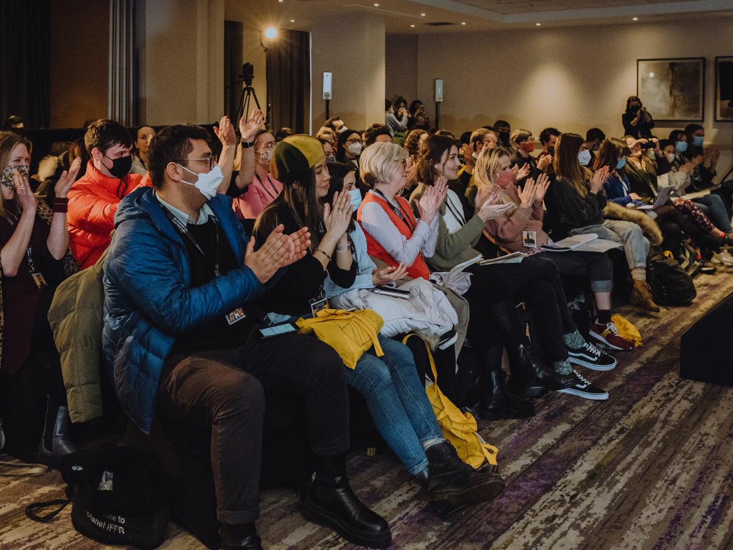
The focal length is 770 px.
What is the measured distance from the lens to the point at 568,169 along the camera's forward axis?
5230mm

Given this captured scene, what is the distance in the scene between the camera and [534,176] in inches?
213

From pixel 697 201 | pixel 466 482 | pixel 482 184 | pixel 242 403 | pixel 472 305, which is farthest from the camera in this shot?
pixel 697 201

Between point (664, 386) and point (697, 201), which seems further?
point (697, 201)

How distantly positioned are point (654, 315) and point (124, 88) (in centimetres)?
638

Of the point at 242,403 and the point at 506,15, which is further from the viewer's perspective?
the point at 506,15

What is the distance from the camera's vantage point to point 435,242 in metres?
3.66

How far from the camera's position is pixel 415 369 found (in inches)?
110

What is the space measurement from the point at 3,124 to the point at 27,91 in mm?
1288

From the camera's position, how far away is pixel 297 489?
267 cm

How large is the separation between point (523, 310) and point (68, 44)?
775 centimetres

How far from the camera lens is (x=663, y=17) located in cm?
1235

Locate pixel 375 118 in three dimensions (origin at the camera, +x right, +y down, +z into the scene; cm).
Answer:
(14, -245, 1205)

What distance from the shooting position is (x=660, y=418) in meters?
3.53

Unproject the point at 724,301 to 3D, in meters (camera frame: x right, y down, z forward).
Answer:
(1.79, 0.13, 3.94)

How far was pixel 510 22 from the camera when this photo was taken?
42.7ft

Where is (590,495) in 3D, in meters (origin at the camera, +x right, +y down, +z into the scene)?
(0.79, 0.78, 2.76)

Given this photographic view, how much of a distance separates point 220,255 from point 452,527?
46.3 inches

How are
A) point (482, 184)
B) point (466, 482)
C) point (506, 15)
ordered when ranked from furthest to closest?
1. point (506, 15)
2. point (482, 184)
3. point (466, 482)

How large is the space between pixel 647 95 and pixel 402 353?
11746 millimetres

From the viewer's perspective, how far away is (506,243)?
446 cm

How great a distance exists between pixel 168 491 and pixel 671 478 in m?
1.83

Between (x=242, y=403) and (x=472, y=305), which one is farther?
(x=472, y=305)
